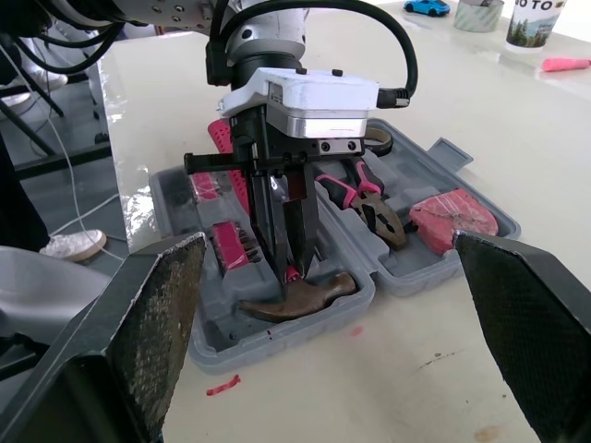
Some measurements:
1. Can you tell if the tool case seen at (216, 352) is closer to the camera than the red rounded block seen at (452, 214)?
Yes.
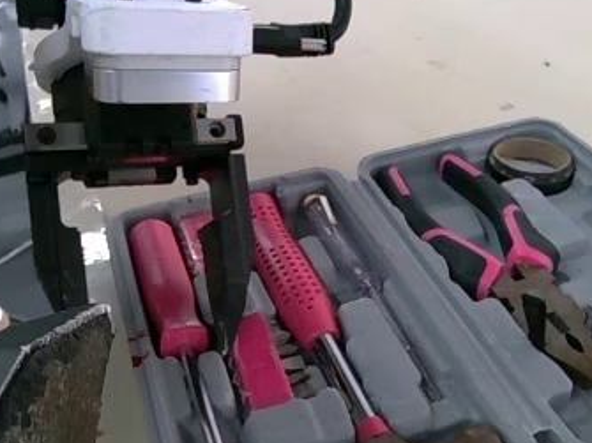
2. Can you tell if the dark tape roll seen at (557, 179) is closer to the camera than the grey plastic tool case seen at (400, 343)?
No.
